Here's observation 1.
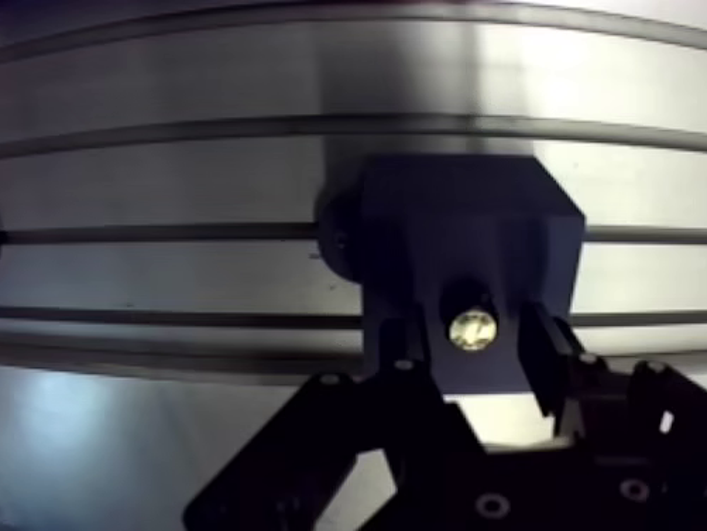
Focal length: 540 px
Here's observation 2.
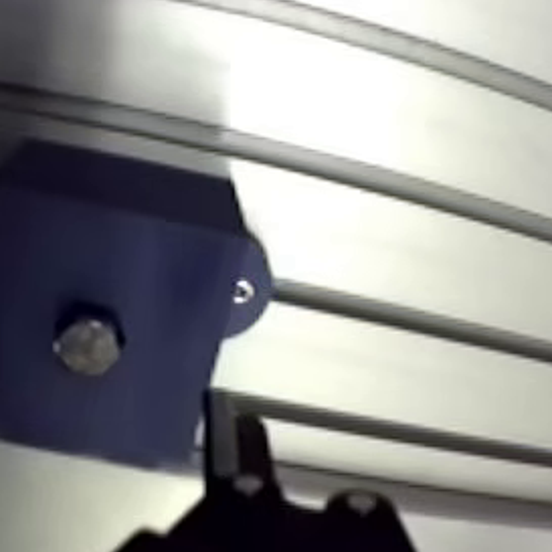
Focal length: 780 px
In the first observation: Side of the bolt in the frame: right.
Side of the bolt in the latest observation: left.
